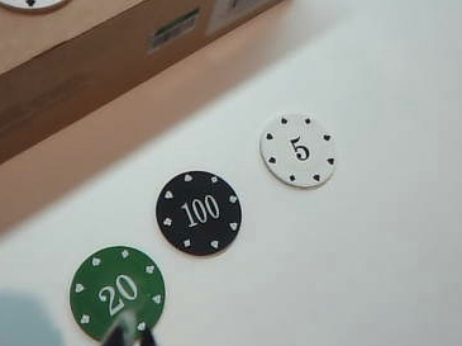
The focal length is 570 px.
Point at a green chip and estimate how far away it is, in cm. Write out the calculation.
Pixel: (119, 279)
Endpoints: (70, 297), (163, 287)
Apparent span = sqrt((163 - 70)^2 + (297 - 287)^2) = 94 px
True span ≈ 3.8 cm
Depth = focal length * true span / apparent span = 570 * 3.8 / 94 = 23.0 cm
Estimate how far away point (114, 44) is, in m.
0.230
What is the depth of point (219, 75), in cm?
28.9
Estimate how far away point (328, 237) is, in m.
0.263
